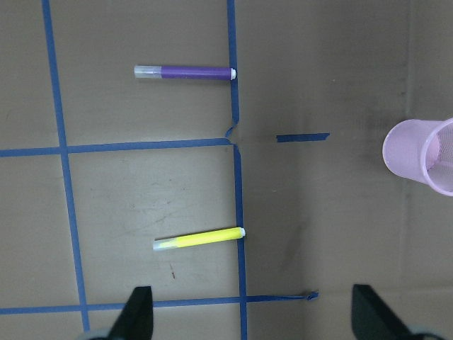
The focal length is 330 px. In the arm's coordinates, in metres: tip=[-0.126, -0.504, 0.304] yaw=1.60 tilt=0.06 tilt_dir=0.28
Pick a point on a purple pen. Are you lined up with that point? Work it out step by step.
Purple pen: at (167, 72)
Where the gripper would land: (234, 177)
Gap right in the image ≈ -0.087 m
Gap up in the image ≈ 0.143 m
Image right, in the arm's axes = (cos(yaw), sin(yaw)) = (cos(1.60), sin(1.60)) = (-0.029, 1.000)
Image up, in the arm's axes = (-sin(yaw), cos(yaw)) = (-1.000, -0.029)
Move = gap right × image right + gap up × image up = -0.087 × (-0.029, 1.000) + 0.143 × (-1.000, -0.029) = (-0.140, -0.091) m
Goal = tip + move = (-0.126, -0.504) + (-0.140, -0.091) = (-0.266, -0.595) m
Distance to move = √((-0.140)² + (-0.091)²) = 0.167 m
Lined up (within 0.02 m)? 0.167 ≥ 0.02, so no
